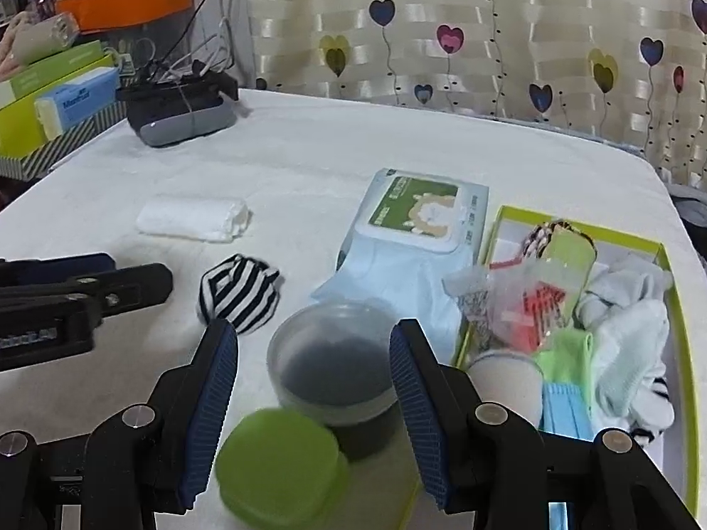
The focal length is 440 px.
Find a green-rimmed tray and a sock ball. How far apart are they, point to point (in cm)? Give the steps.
Green-rimmed tray: pixel (675, 314), depth ~ 22.1 cm
Sock ball: pixel (237, 296), depth ~ 28.4 cm
Offset across the image ~ 30.3 cm
Depth offset = 28.4 - 22.1 = 6.3 cm
Straight-line distance = sqrt(offset across the image**2 + depth offset**2) = sqrt(30.3**2 + 6.3**2) = 30.9 cm
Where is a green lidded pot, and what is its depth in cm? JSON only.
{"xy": [283, 484], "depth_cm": 14.8}
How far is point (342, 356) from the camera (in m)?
0.201
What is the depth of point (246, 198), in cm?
42.2
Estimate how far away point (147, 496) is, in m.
0.060
